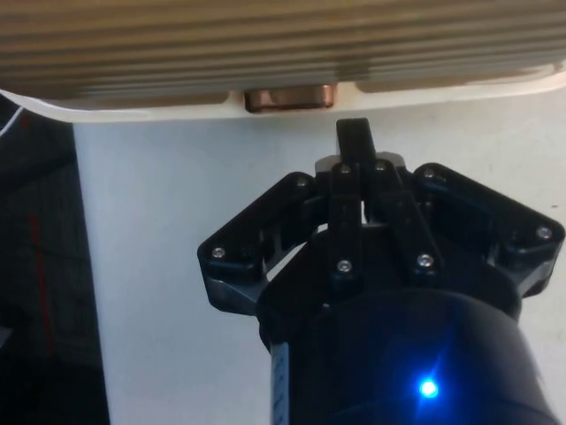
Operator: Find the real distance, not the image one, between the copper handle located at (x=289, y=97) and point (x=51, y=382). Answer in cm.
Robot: I'd say 160.3 centimeters.
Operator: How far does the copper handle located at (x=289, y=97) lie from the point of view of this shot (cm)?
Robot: 25.3 centimeters from the camera.
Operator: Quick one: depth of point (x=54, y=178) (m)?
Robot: I'd estimate 1.346 meters.
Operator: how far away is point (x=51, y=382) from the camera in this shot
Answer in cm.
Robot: Its depth is about 159.9 centimeters.
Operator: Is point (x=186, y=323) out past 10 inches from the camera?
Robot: Yes
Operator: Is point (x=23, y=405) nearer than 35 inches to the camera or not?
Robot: No
